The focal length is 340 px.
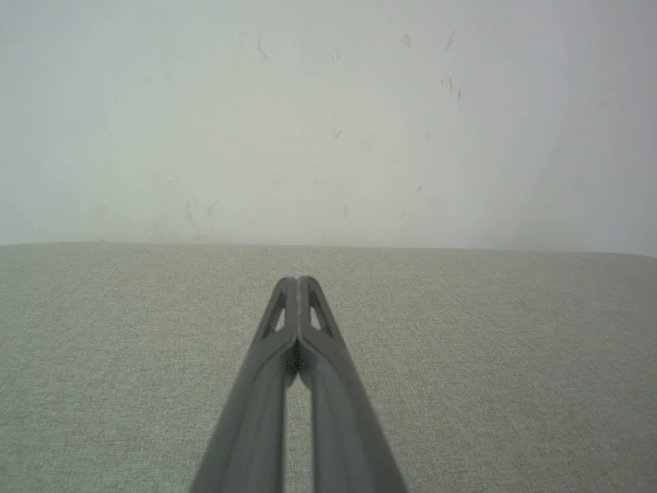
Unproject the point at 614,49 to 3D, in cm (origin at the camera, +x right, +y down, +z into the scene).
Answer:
(44.4, -30.6, 51.8)

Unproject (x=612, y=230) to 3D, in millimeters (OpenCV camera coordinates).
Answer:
(584, -33, 711)

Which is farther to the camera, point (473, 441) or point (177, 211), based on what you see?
point (177, 211)

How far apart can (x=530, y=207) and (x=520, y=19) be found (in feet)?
1.06

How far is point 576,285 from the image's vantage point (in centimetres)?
40.0

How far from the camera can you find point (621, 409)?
9.71 inches

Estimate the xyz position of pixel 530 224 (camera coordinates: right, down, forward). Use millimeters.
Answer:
(392, -42, 673)

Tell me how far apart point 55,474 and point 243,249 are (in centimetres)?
28.2

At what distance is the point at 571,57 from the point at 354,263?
47.7cm

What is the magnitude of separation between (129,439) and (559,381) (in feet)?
0.99

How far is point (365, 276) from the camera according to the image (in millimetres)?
375

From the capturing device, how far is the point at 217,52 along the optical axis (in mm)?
445

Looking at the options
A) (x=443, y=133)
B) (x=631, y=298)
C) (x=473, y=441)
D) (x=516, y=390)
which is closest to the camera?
(x=473, y=441)

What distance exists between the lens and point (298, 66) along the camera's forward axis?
46.9 cm

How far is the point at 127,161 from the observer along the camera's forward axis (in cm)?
50.4

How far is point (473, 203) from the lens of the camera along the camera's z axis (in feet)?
2.06

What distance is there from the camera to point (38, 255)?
0.38 m

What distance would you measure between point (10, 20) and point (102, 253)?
335mm

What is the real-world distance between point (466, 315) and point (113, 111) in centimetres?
53.1

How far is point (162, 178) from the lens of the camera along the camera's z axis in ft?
1.73

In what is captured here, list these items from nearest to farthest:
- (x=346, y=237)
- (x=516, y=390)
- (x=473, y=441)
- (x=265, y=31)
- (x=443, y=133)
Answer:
(x=473, y=441) → (x=516, y=390) → (x=265, y=31) → (x=443, y=133) → (x=346, y=237)

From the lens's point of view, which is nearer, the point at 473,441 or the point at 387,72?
the point at 473,441

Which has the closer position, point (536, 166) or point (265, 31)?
point (265, 31)
